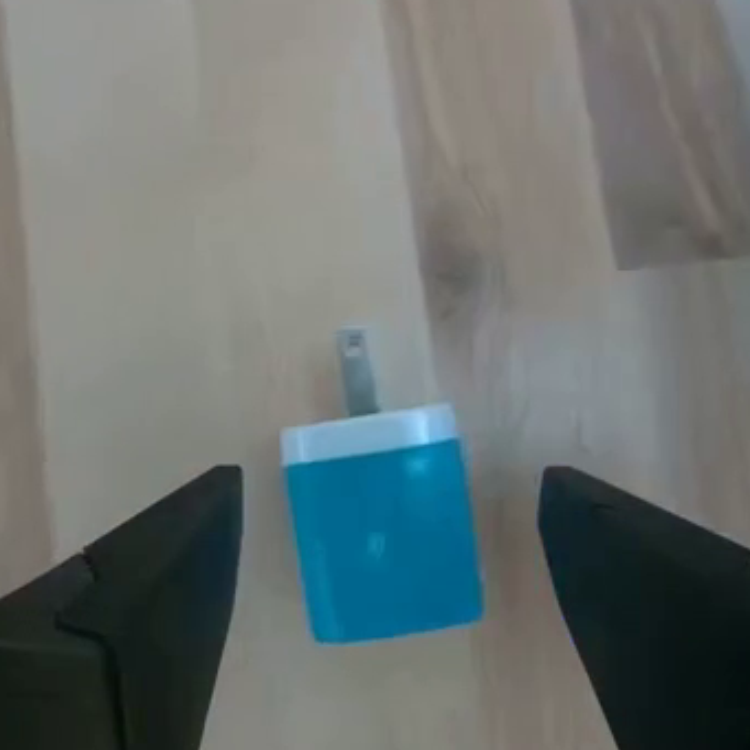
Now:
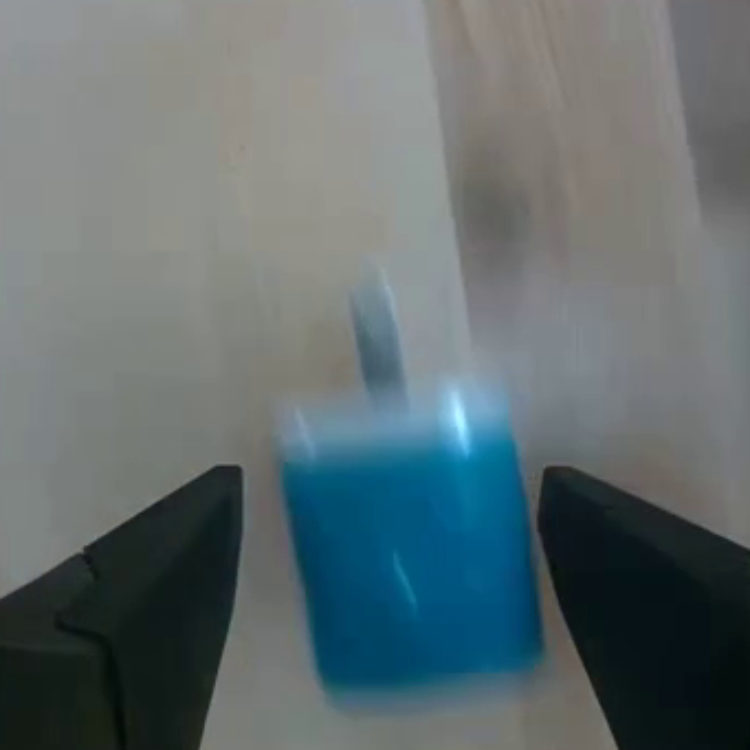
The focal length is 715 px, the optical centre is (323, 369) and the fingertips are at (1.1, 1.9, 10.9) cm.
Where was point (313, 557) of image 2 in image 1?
[307, 543]
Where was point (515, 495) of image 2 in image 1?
[463, 479]
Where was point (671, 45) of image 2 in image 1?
[593, 141]
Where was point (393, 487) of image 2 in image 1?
[368, 477]
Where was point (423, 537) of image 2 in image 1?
[395, 524]
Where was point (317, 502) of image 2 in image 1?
[309, 497]
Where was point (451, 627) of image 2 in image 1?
[418, 593]
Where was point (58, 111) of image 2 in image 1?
[108, 196]
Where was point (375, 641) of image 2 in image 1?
[359, 607]
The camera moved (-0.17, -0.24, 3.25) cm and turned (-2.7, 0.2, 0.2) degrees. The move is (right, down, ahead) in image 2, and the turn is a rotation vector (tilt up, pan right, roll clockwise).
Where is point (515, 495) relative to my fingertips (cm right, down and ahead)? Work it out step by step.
Match in image 1: (463, 479)
Lens distortion: small
Corrected for the turn = (463, 479) rotated by (2.7, -0.2, -0.2) degrees = (460, 444)
Shift in x = 460 - 515 = -55 px
Pixels from centre = 460 - 323 = 137 px
Depth = (focal length × move right - pixels from centre × move ahead) / shift = (715 × (-0.17) - 137 × 3.25) / (-55) = (-121.55 - 445.25) / (-55) = -566.8 / (-55) = 10.3 cm
Right of the camera = (x - centre x) × depth / focal length = (515 - 323) × 10.3 / 715 = 2.8 cm
Down from the camera = (y - centre y) × depth / focal length = (495 - 369) × 10.3 / 715 = 1.8 cm
From the fingertips = (right, down, depth) - fingertips = (2.8, 1.8, 10.3) - (1.1, 1.9, 10.9) = (1.7, -0.1, -0.6) cm
Between the fingers? yes
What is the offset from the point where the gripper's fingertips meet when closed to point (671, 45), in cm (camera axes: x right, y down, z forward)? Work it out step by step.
Match in image 1: (593, 141)
Lens distortion: small
Corrected for the turn = (593, 141) rotated by (2.7, -0.2, -0.2) degrees = (594, 103)
Shift in x = 594 - 671 = -77 px
Pixels from centre = 594 - 323 = 271 px
Depth = (focal length × move right - pixels from centre × move ahead) / shift = (715 × (-0.17) - 271 × 3.25) / (-77) = (-121.55 - 880.75) / (-77) = -1002.3 / (-77) = 13.0 cm
Right of the camera = (x - centre x) × depth / focal length = (671 - 323) × 13.0 / 715 = 6.3 cm
Down from the camera = (y - centre y) × depth / focal length = (45 - 369) × 13.0 / 715 = -5.9 cm
From the fingertips = (right, down, depth) - fingertips = (6.3, -5.9, 13.0) - (1.1, 1.9, 10.9) = (5.2, -7.8, 2.1) cm
Between the fingers? no
